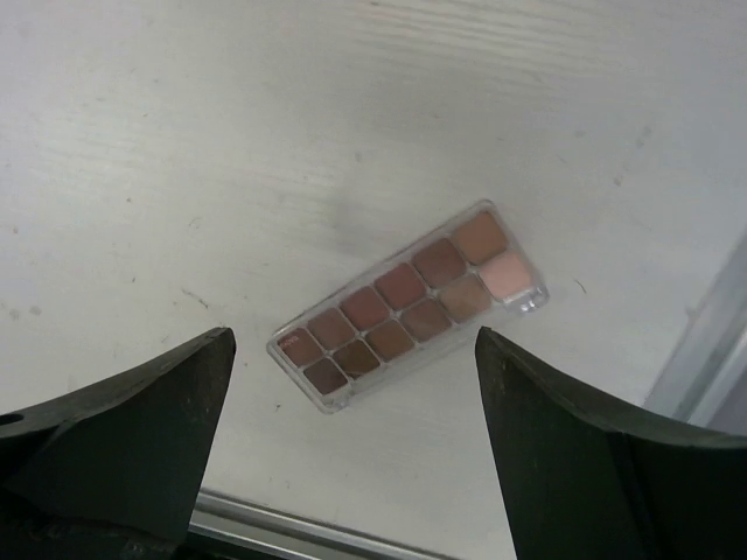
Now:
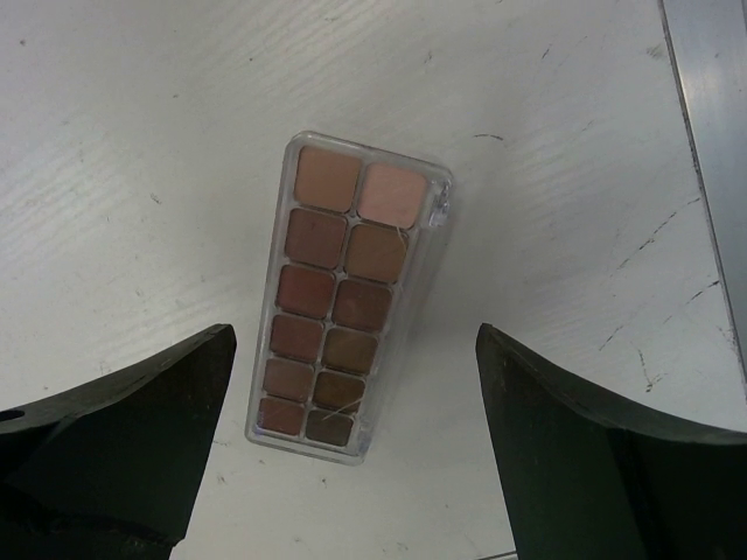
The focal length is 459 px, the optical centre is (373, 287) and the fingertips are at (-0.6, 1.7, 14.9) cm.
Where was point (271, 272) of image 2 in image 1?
[391, 260]
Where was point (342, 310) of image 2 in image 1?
[411, 314]
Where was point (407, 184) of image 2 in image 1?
[518, 275]
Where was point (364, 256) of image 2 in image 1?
[457, 294]
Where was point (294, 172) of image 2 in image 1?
[465, 217]
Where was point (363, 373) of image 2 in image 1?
[384, 359]
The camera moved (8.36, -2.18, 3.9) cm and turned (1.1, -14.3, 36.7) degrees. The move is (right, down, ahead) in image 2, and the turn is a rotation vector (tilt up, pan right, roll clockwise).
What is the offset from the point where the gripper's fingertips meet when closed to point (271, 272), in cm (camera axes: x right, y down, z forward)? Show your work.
In image 1: (391, 260)
Lens distortion: small
Without the rotation = (391, 260) rotated by (-1.1, 14.3, -36.7) degrees = (483, 225)
Disparity in x = 483 - 271 = 212 px
Pixels from centre = 483 - 373 = 110 px
Depth = (focal length * move right - pixels from centre * move ahead) / disparity = (459 * 8.36 - 110 * 3.9) / 212 = (3837.24 - 429) / 212 = 3408.24 / 212 = 16.1 cm
Right of the camera = (x - centre x) * depth / focal length = (271 - 373) * 16.1 / 459 = -3.6 cm
Down from the camera = (y - centre y) * depth / focal length = (272 - 287) * 16.1 / 459 = -0.5 cm
Offset = (right, down, depth) - fingertips = (-3.6, -0.5, 16.1) - (-0.6, 1.7, 14.9) = (-3.0, -2.2, 1.2) cm
Between the fingers? no
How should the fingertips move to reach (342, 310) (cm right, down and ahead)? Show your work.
In image 1: (411, 314)
Lens distortion: small
Without the rotation = (411, 314) rotated by (-1.1, 14.3, -36.7) degrees = (536, 257)
Disparity in x = 536 - 342 = 194 px
Pixels from centre = 536 - 373 = 163 px
Depth = (focal length * move right - pixels from centre * move ahead) / disparity = (459 * 8.36 - 163 * 3.9) / 194 = (3837.24 - 635.7) / 194 = 3201.54 / 194 = 16.5 cm
Right of the camera = (x - centre x) * depth / focal length = (342 - 373) * 16.5 / 459 = -1.1 cm
Down from the camera = (y - centre y) * depth / focal length = (310 - 287) * 16.5 / 459 = 0.8 cm
Offset = (right, down, depth) - fingertips = (-1.1, 0.8, 16.5) - (-0.6, 1.7, 14.9) = (-0.5, -0.9, 1.6) cm
Between the fingers? no
